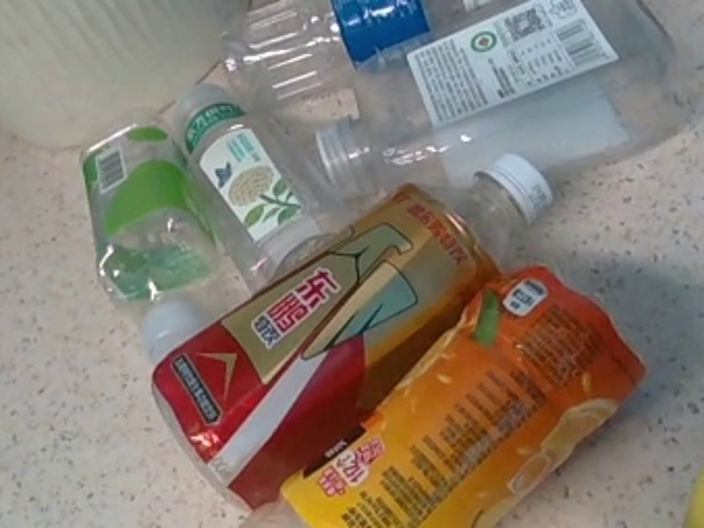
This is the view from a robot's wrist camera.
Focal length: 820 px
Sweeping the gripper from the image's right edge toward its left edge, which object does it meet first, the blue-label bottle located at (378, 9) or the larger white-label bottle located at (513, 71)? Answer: the larger white-label bottle
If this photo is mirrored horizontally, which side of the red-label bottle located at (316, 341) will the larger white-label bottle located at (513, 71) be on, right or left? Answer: left
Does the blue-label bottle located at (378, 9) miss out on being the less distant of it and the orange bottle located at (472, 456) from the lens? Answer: yes
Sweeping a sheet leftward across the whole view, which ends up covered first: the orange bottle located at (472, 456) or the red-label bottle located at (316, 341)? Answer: the orange bottle
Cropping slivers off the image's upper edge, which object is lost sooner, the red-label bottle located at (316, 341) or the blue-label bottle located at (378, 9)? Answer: the blue-label bottle
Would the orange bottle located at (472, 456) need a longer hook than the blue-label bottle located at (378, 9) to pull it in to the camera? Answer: no
